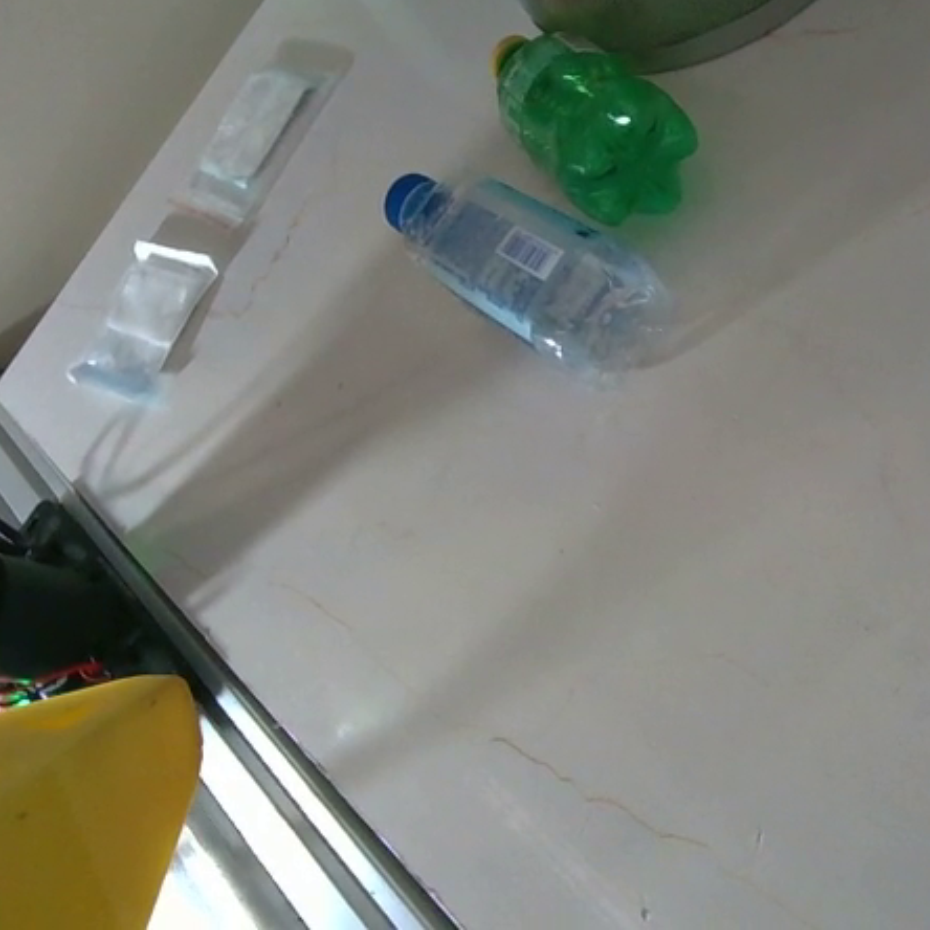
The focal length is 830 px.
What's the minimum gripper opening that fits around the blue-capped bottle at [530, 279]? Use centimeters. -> About 5.6 cm.
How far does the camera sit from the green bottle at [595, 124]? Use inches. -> About 13.5 in.
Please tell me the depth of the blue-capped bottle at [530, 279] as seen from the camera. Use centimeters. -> About 34.0 cm.
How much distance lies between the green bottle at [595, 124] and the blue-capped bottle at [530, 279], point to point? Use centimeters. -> About 7.1 cm.
